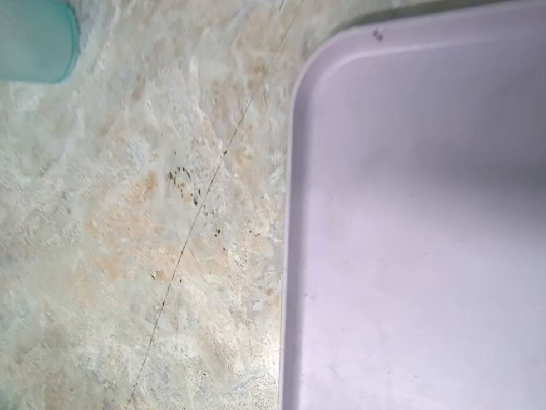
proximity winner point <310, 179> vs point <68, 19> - point <310, 179>
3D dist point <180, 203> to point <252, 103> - 3 in
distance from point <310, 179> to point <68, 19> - 9 in
